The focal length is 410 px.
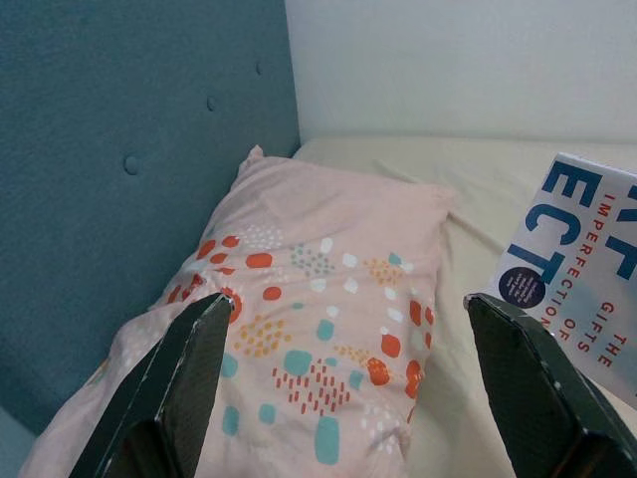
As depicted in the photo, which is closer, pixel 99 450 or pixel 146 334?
pixel 99 450

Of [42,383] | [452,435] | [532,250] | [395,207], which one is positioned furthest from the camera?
[395,207]

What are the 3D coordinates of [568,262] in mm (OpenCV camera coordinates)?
(197, 18, 322)

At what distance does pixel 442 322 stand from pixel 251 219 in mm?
320

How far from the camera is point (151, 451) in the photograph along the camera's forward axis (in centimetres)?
7.1

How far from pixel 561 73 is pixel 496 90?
5.53 inches

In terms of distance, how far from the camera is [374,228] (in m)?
0.616

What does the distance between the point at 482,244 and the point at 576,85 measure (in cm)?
51.4

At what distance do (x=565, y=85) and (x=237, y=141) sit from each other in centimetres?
76.6

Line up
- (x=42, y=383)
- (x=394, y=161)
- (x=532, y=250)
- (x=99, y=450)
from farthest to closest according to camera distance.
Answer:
(x=394, y=161)
(x=42, y=383)
(x=532, y=250)
(x=99, y=450)

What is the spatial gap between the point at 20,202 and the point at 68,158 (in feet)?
0.215

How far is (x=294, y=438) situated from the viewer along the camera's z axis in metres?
0.373

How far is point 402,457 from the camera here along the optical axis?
410 millimetres

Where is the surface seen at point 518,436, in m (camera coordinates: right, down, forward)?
(0.040, 0.040, 0.082)

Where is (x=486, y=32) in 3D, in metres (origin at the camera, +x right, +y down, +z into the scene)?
(0.370, -0.466, 0.909)

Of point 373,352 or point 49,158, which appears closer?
point 49,158

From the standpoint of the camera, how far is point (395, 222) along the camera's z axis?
25.64 inches

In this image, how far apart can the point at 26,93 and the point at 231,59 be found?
1.402ft

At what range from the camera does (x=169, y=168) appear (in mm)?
563

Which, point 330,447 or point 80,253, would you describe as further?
point 80,253

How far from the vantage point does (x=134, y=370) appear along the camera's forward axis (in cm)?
7.8

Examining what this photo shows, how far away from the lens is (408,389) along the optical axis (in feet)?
1.482

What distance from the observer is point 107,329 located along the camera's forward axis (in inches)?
18.55
